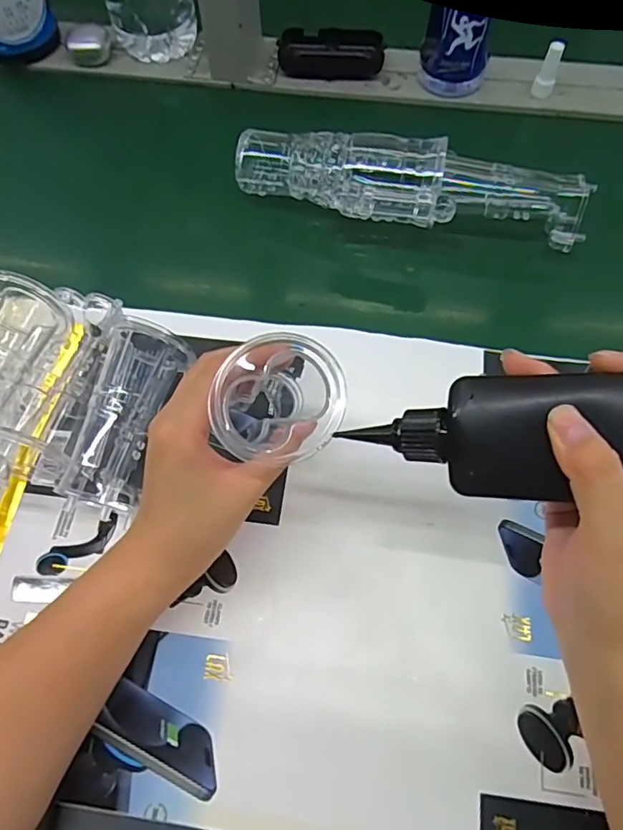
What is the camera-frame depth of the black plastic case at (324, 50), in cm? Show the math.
Opposite edges: (276, 53), (384, 55)
Physical span across the view ≈ 11.6 cm
Span in the image = sqrt((384 - 276)^2 + (55 - 53)^2) = 108 px
Focal length ≈ 560 px
Distance from the camera = focal length * physical span / span in the image = 560 * 11.6 / 108 = 60.1 cm
